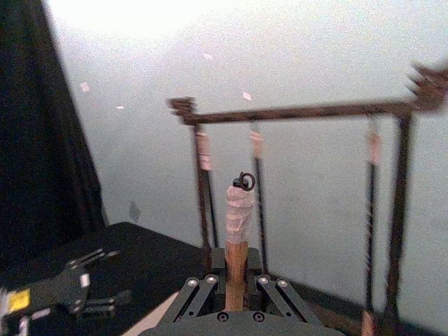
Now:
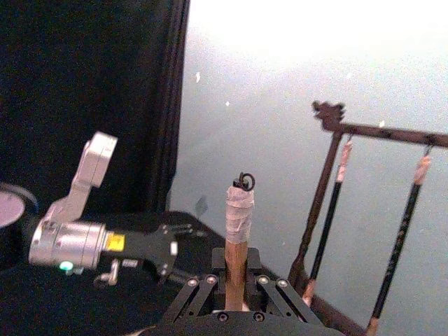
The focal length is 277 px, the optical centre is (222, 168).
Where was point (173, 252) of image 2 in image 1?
[85, 284]
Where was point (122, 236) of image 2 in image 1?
[26, 291]
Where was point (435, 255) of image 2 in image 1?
[317, 198]
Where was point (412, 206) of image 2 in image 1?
[260, 179]
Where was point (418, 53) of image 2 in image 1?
[255, 22]
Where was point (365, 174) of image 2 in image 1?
[250, 144]
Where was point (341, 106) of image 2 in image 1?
[190, 98]
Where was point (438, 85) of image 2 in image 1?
[277, 49]
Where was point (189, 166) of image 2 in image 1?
[111, 176]
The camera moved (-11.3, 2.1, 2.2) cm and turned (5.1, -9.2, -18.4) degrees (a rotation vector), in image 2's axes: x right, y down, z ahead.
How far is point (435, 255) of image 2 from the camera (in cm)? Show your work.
In image 1: (317, 198)
Lens distortion: small
With the camera's turn undone = (317, 198) rotated by (-5.1, 9.2, 18.4) degrees = (351, 265)
Parallax in x = 351 - 435 = -84 px
Pixels from centre = 351 - 222 = 129 px
Depth = (focal length * move right - pixels from centre * move ahead) / parallax = (277 * (-11.3) - 129 * 2.2) / (-84) = (-3130.1 - 283.8) / (-84) = -3413.9 / (-84) = 40.6 cm
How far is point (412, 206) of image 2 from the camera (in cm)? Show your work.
In image 1: (260, 179)
Lens distortion: small
With the camera's turn undone = (260, 179) rotated by (-5.1, 9.2, 18.4) degrees = (297, 224)
Parallax in x = 297 - 412 = -115 px
Pixels from centre = 297 - 222 = 75 px
Depth = (focal length * move right - pixels from centre * move ahead) / parallax = (277 * (-11.3) - 75 * 2.2) / (-115) = (-3130.1 - 165) / (-115) = -3295.1 / (-115) = 28.7 cm
